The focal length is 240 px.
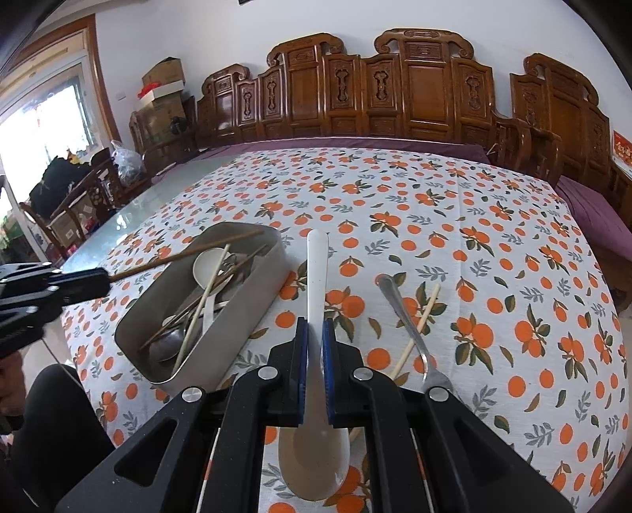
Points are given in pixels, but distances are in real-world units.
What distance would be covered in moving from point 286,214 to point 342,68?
1.183m

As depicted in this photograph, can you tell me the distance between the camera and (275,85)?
4.011 feet

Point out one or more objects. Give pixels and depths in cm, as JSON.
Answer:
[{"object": "tray", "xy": [252, 292], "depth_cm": 22.5}, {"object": "fork", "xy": [407, 323], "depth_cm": 21.3}, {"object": "white spoon", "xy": [316, 284], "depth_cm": 13.9}]

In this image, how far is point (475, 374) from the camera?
0.161 meters

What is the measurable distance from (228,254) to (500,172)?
2.052 feet

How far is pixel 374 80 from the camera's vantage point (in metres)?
0.971

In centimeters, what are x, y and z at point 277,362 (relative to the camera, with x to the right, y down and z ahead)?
(-1.4, 3.7, 8.8)

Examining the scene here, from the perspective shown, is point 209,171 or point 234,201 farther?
point 209,171

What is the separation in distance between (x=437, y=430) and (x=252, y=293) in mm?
199

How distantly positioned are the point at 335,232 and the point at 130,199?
1.759 metres

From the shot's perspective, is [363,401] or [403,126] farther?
[403,126]

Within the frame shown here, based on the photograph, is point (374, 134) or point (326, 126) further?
point (326, 126)

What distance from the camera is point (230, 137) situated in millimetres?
1584

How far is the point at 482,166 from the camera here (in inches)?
18.40

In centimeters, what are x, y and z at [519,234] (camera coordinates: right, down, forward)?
(31.6, -5.0, 27.5)

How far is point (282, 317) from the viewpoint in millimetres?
246

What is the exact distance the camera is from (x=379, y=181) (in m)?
0.444

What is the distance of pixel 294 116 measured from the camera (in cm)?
128.3
